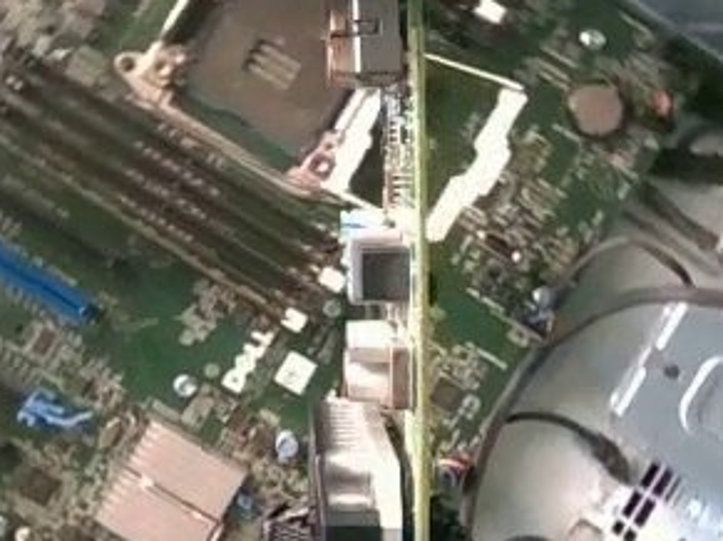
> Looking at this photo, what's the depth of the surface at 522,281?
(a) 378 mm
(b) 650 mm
a
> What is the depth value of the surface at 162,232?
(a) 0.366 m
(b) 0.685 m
a
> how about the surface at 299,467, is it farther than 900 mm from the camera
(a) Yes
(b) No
b
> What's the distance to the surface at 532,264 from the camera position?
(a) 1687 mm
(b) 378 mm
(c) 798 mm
b
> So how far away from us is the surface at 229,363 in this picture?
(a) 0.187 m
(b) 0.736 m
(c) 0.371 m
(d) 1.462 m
c
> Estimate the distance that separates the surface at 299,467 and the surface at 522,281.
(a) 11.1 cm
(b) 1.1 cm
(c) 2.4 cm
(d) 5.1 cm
a
